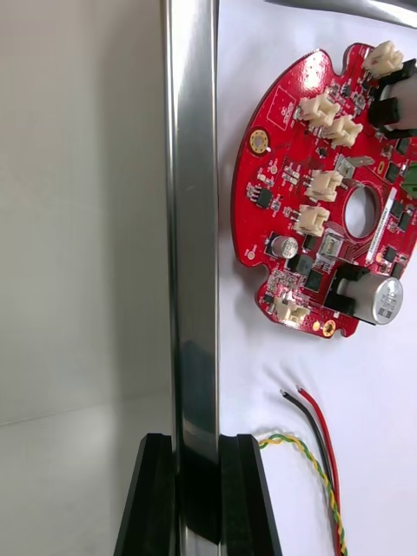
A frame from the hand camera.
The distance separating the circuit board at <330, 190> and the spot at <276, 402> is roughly 4 in.
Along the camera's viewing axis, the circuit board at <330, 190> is 6 in out.
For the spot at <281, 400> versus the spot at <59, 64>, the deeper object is the spot at <281, 400>.
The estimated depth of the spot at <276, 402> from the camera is 7 in.
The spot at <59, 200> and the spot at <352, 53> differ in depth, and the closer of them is the spot at <59, 200>.
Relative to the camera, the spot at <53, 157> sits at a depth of 4 in.
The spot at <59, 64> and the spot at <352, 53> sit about 4 in from each other.
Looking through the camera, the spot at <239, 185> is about 5 in away.
